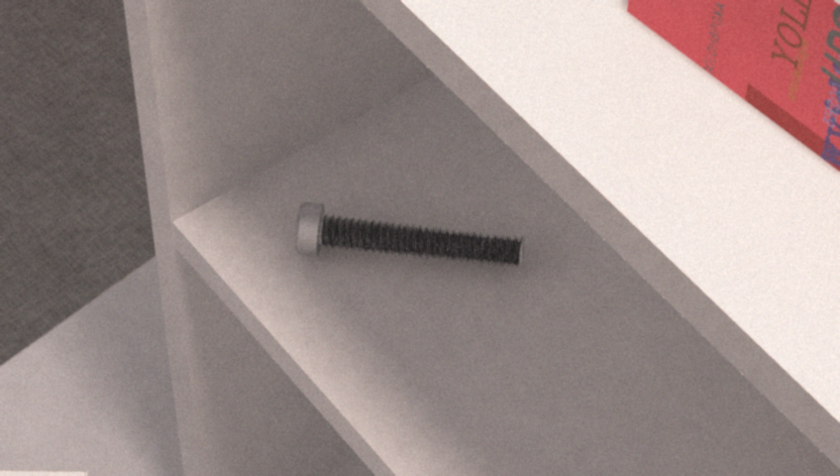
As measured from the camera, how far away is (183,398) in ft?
2.430

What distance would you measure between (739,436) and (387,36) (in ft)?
0.524

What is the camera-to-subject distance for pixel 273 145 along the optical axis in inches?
26.28

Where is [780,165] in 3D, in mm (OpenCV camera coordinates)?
(70, -14, 437)

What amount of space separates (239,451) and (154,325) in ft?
0.382

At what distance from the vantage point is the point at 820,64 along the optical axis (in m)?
0.421

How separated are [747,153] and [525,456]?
0.193m

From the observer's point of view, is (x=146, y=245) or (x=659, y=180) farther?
(x=146, y=245)

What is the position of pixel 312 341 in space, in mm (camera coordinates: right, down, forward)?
(-31, 29, 634)

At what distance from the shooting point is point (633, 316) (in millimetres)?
642

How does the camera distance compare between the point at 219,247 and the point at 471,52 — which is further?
the point at 219,247

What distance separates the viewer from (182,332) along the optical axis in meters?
0.705

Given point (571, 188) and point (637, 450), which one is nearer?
point (571, 188)

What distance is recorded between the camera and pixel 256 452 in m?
0.785

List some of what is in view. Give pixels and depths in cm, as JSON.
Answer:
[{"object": "bolt", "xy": [398, 239], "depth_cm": 64.3}]

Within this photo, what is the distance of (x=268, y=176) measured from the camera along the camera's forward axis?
672 millimetres

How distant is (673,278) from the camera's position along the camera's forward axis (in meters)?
0.424

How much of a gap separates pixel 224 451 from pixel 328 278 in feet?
0.469
